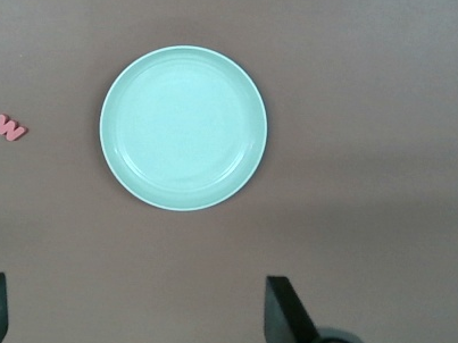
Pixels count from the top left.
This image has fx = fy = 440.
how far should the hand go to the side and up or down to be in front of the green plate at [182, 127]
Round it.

Right by 3 cm and up by 1 cm.

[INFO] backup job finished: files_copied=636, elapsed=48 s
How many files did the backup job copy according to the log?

636 files

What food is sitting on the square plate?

The plate is round, not square, and there is no food on it.

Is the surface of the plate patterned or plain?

Plain, with no pattern

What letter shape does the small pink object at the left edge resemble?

It resembles a letter W or M, depending on which way up it is read.

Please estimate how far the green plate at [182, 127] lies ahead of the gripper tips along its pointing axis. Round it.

38 cm.

